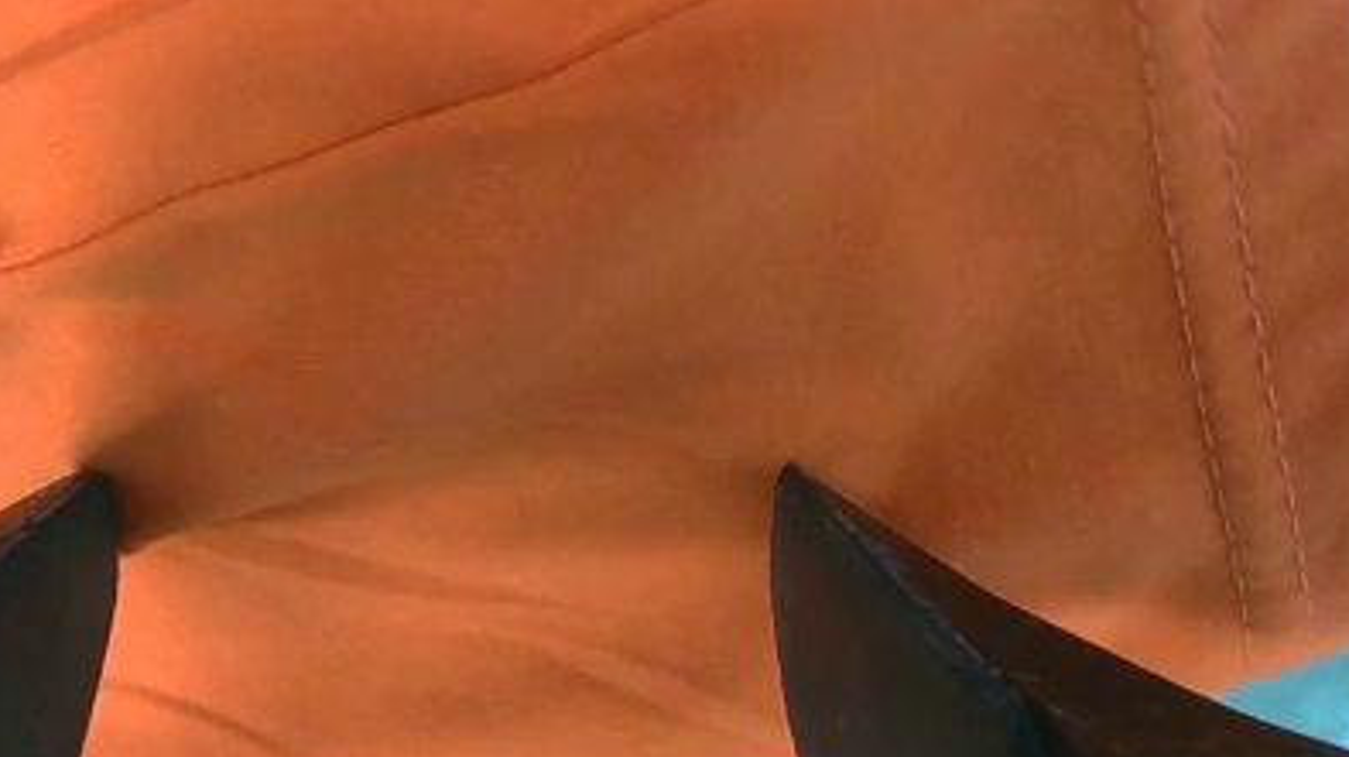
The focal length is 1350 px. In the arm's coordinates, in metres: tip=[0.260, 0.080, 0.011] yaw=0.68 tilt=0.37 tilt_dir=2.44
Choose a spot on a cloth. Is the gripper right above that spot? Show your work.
Cloth: at (463, 53)
Where the gripper would land: (438, 511)
Gap right in the picture ≈ 0.003 m
Gap up in the picture ≈ 0.052 m
Picture right, in the arm's axes = (cos(yaw), sin(yaw)) = (cos(0.68), sin(0.68)) = (0.778, 0.629)
Picture up, in the arm's axes = (-sin(yaw), cos(yaw)) = (-0.629, 0.778)
Move = gap right × picture right + gap up × picture up = 0.003 × (0.778, 0.629) + 0.052 × (-0.629, 0.778) = (-0.030, 0.042) m
Target = tip + move = (0.260, 0.080) + (-0.030, 0.042) = (0.230, 0.122) m
Distance to move = √((-0.030)² + 0.042²) = 0.052 m
Lined up (within 0.02 m)? 0.052 ≥ 0.02, so no
